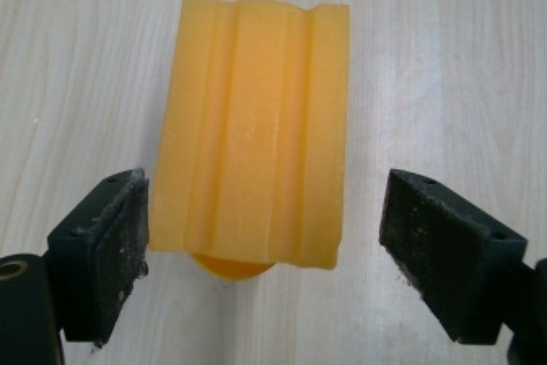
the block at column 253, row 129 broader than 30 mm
Yes

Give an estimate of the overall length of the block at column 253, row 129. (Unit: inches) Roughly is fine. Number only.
5

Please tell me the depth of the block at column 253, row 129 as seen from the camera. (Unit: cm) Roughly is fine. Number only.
13

